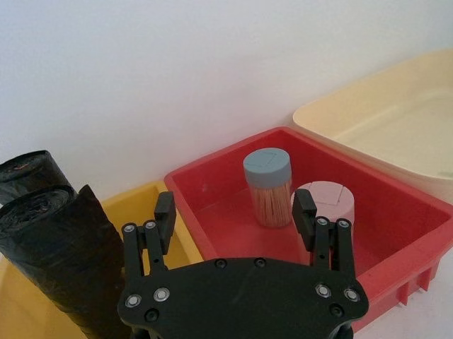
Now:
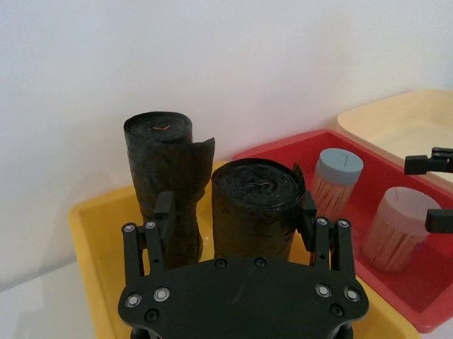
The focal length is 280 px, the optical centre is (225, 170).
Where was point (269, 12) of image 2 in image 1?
[153, 32]
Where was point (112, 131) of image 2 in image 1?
hidden
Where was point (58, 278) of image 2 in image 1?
hidden
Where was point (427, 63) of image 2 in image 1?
[420, 23]
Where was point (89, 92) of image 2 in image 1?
out of view
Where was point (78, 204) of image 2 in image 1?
hidden
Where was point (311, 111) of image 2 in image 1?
[260, 112]
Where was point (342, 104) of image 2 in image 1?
[302, 96]
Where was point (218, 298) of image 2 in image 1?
on the gripper
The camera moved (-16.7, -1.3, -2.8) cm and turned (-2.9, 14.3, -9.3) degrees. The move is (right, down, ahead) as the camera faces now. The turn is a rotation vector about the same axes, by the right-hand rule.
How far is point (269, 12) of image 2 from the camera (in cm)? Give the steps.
Same point in image 1: (153, 32)
Lens distortion: small
Without the rotation = (153, 32) rotated by (2.9, -14.3, 9.3) degrees = (97, -17)
Disparity in x = 97 - 269 = -172 px
Pixels from centre = 97 - 225 = -128 px
Depth = (focal length · move right - pixels from centre · move ahead) / disparity = (280 · (-16.7) - (-128) · (-2.8)) / (-172) = (-4676 - 358.4) / (-172) = -5034.4 / (-172) = 29.3 cm
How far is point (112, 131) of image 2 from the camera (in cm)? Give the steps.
Same point in image 1: hidden, so can't triangulate
Depth by eye ≈ 26.1 cm
